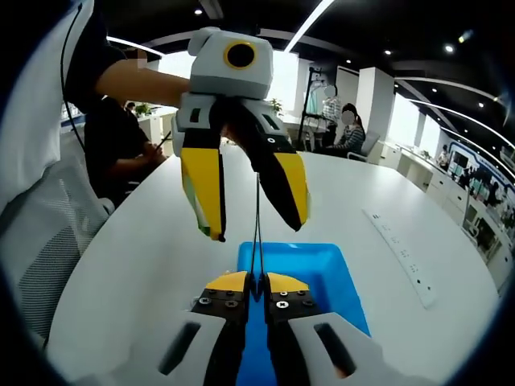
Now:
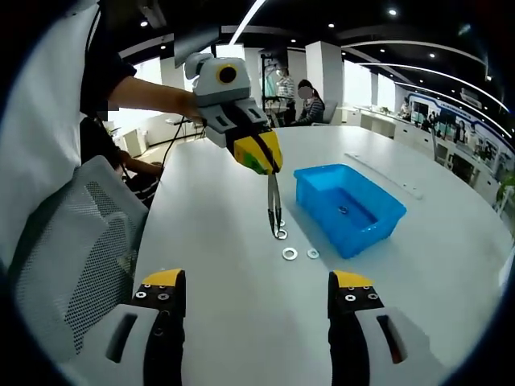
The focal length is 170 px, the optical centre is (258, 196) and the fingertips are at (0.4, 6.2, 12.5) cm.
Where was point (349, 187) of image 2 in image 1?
[328, 277]
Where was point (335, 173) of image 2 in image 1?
[317, 255]
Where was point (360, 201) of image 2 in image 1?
[329, 297]
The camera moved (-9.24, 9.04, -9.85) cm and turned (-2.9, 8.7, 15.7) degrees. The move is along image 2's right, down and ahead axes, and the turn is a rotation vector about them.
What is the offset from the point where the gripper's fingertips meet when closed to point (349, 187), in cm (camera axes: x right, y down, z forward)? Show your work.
Match in image 1: (328, 277)
Lens distortion: too large to triangulate
Depth by eye ≈ 29.8 cm
Right of the camera ≈ 17.7 cm
Down from the camera ≈ -1.7 cm
From the fingertips = (right, down, depth) - fingertips = (17.7, -1.7, 29.8) - (0.4, 6.2, 12.5) = (17.3, -7.9, 17.3) cm
If I closed now, would that point be between the fingertips? no
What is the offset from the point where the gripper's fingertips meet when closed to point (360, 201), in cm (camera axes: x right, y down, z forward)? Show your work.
Match in image 1: (329, 297)
Lens distortion: too large to triangulate
Depth by eye ≈ 27.3 cm
Right of the camera ≈ 18.6 cm
Down from the camera ≈ 0.9 cm
From the fingertips = (right, down, depth) - fingertips = (18.6, 0.9, 27.3) - (0.4, 6.2, 12.5) = (18.2, -5.3, 14.8) cm
If I closed now, would that point be between the fingertips? no
